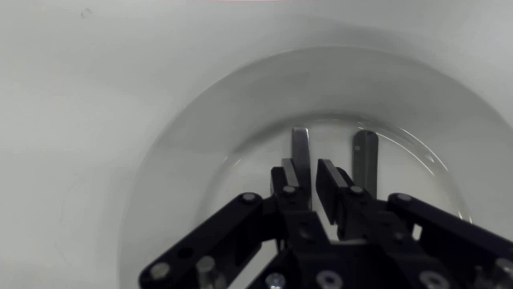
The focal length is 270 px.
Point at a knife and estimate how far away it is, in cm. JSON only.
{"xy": [303, 160], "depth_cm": 17.4}
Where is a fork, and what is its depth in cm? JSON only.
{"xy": [365, 160], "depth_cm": 17.7}
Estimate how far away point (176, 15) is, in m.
0.201
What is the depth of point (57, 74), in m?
0.197
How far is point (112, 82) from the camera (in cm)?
19.7
